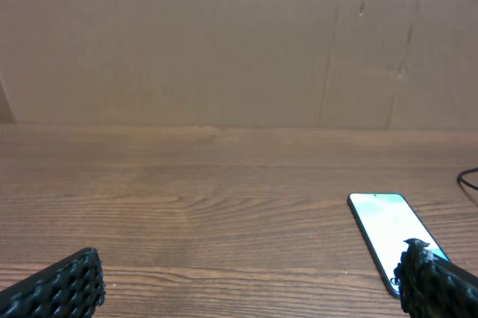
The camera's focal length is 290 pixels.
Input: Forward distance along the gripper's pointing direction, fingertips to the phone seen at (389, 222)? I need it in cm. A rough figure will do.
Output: about 21 cm
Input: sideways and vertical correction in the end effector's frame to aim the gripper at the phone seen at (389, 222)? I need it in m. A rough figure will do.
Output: 0.18 m to the right, 0.15 m down
